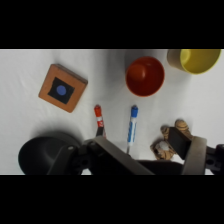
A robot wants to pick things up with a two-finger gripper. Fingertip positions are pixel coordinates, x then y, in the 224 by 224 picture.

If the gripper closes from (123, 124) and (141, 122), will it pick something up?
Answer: Yes

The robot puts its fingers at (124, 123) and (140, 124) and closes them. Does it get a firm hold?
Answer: Yes

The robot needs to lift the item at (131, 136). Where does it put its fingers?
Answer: [[125, 126], [138, 126]]

